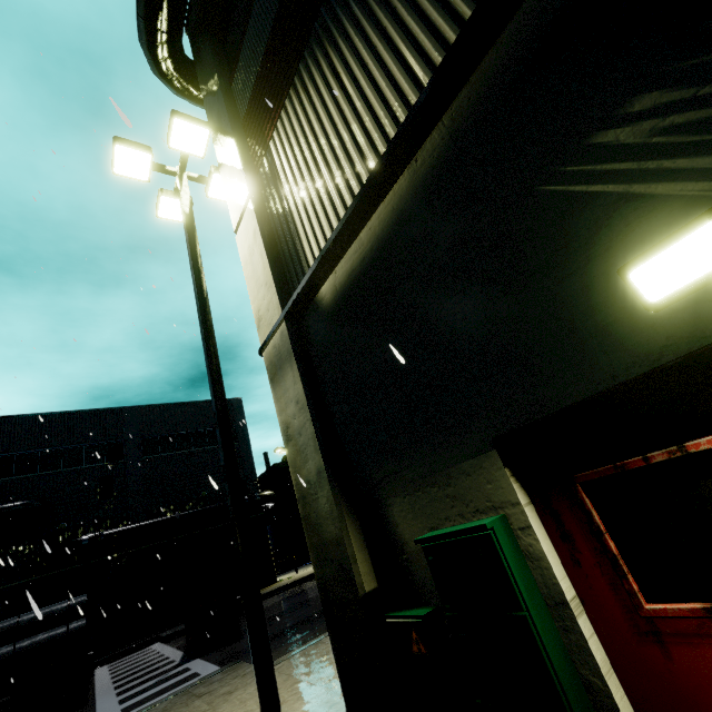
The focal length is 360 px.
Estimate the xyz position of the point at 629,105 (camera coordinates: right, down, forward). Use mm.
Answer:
(1494, -1372, 1947)

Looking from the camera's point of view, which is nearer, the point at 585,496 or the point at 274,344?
the point at 585,496

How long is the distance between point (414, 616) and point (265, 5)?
873cm

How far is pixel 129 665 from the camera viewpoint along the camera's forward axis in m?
15.5

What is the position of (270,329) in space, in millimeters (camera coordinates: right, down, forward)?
(-1261, -387, 5273)

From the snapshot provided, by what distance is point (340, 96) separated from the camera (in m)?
4.15

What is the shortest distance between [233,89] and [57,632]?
16962 mm

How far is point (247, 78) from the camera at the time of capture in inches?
258

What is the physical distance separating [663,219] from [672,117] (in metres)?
0.51

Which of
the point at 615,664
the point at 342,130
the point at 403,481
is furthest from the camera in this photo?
the point at 342,130

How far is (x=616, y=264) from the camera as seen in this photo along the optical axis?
78.7 inches

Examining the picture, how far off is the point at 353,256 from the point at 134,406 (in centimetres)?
2915

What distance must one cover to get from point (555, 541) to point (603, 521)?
355 millimetres

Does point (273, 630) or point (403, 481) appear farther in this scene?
point (273, 630)

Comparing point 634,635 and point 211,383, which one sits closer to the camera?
point 634,635

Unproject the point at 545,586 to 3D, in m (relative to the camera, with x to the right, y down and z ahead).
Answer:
(1.24, 1.51, 2.32)

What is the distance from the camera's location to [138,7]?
799 cm

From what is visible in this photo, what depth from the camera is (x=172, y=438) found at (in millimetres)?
27766

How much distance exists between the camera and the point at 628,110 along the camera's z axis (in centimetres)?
195

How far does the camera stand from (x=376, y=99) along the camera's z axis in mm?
3641

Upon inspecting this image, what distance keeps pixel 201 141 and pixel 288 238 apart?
3829 mm

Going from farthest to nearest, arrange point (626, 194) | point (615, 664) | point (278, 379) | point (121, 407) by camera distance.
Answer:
point (121, 407), point (278, 379), point (615, 664), point (626, 194)

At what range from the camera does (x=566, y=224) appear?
221 centimetres
